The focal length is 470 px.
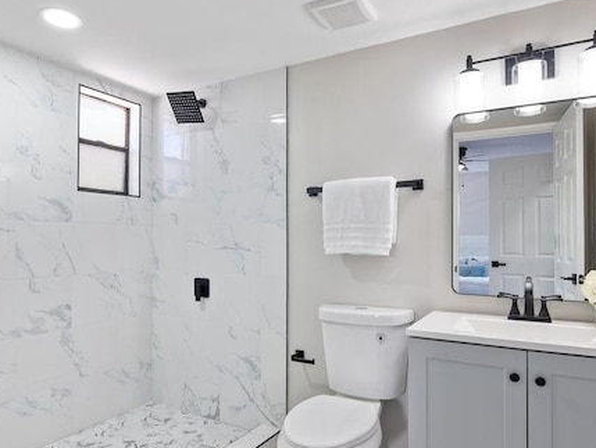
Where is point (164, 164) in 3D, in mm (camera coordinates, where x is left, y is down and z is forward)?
(920, -405, 3224)

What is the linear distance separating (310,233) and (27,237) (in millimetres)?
1540

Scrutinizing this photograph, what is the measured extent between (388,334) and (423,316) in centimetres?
25

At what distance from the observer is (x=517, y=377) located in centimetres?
166

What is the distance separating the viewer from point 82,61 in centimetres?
267

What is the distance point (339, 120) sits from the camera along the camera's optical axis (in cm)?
261

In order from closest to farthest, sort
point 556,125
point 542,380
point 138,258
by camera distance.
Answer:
point 542,380 → point 556,125 → point 138,258

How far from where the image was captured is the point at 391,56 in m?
2.47

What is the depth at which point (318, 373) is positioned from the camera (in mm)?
2623

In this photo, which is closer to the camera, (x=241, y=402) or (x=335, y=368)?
(x=335, y=368)

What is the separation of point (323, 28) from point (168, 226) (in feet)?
5.36

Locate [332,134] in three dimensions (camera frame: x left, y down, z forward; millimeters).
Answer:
(-188, -492, 2625)

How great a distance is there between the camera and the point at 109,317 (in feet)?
9.57

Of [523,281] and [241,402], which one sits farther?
[241,402]

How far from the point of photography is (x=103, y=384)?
2.86 meters

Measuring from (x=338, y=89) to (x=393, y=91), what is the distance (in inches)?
12.5

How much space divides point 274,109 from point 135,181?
43.7 inches

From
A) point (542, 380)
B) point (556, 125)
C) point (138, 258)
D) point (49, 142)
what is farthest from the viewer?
point (138, 258)

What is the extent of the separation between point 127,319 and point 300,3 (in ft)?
7.11

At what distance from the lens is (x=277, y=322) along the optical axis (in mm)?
2753

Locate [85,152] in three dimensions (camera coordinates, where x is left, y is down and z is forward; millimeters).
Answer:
(1333, -447, 2917)

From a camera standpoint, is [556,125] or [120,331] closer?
[556,125]

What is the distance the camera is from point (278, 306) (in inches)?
108
